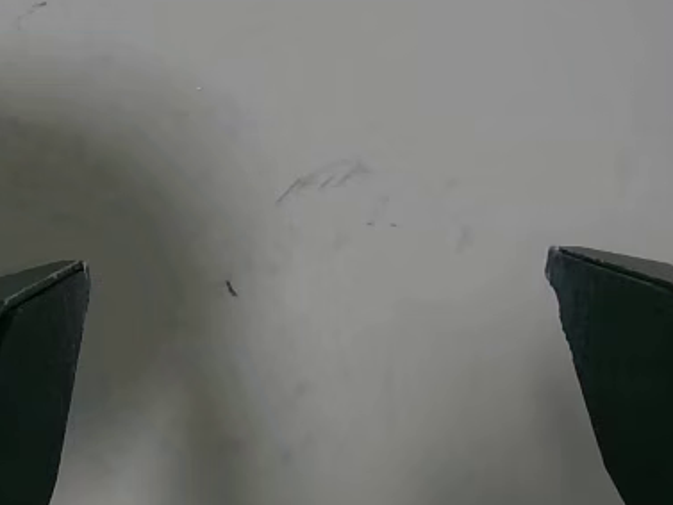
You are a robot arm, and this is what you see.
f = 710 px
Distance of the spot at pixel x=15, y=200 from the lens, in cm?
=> 15.5 centimetres
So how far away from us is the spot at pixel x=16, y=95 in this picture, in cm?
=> 16.7 centimetres
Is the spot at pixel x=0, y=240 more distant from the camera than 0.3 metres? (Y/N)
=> N
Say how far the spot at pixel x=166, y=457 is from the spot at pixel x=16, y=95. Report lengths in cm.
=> 9.7 centimetres
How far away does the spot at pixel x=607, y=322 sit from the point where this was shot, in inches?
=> 3.7 inches
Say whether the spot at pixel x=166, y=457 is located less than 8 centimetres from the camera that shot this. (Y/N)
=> N
